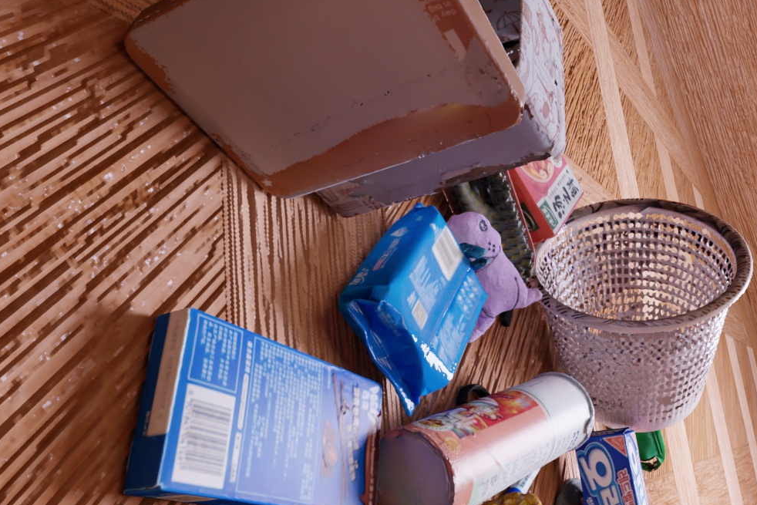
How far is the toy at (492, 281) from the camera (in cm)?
61.9
